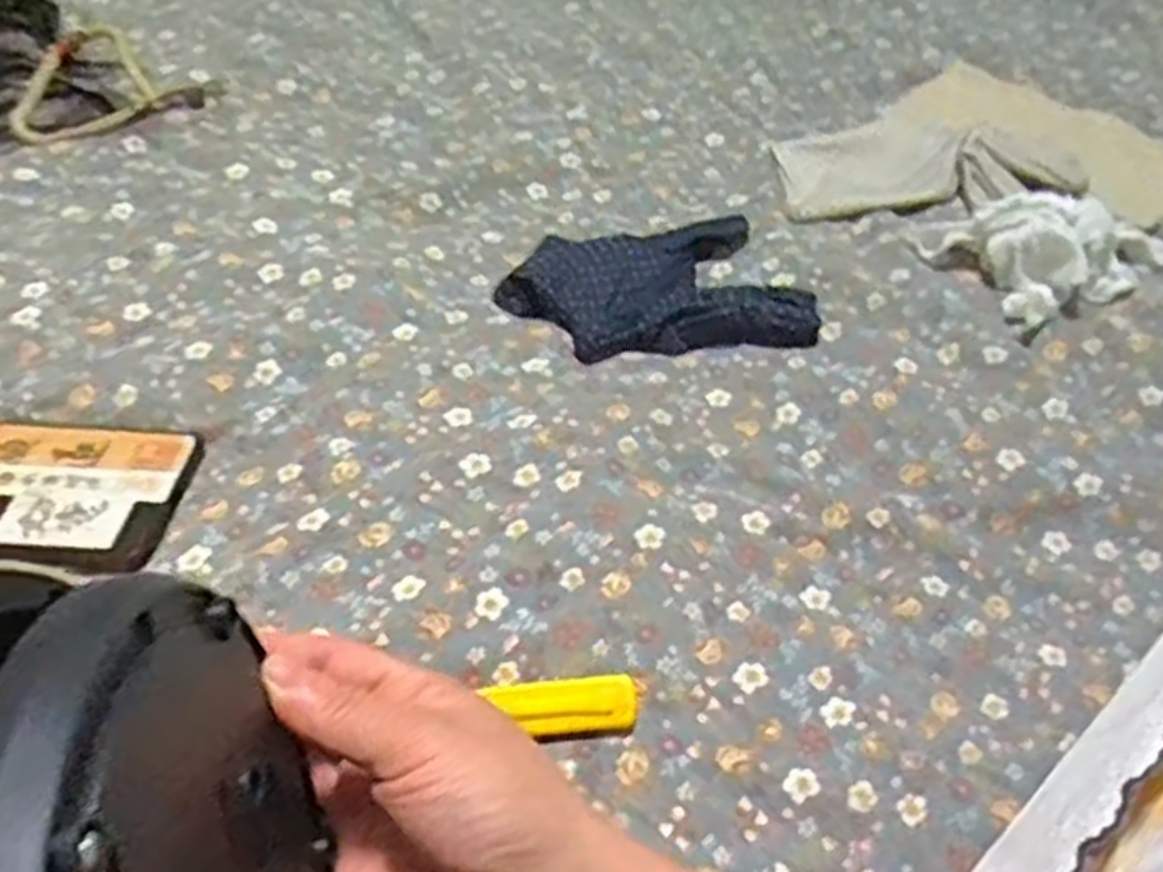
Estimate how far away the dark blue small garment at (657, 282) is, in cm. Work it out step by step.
Endpoints: (512, 315), (805, 291)
Actual size ≈ 15.9 cm
Apparent size = sqrt((805 - 512)^2 + (315 - 291)^2) = 294 px
Focal length ≈ 1010 px
Distance = focal length * actual size / apparent size = 1010 * 15.9 / 294 = 54.6 cm
